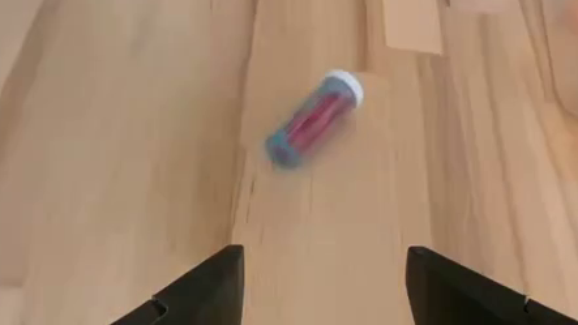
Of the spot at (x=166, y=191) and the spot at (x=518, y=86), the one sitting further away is the spot at (x=518, y=86).
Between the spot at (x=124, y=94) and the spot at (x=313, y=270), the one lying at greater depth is the spot at (x=124, y=94).
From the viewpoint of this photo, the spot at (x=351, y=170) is 242 mm away.
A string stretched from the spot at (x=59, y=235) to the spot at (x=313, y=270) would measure 126 mm.
